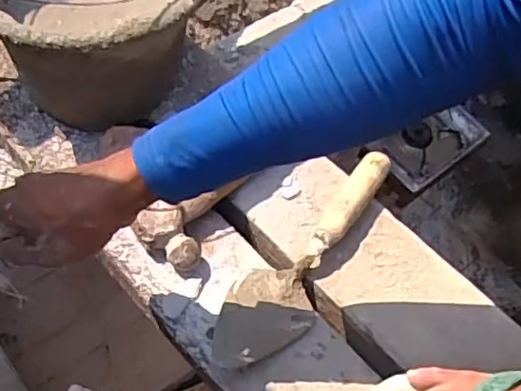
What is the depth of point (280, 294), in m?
0.56
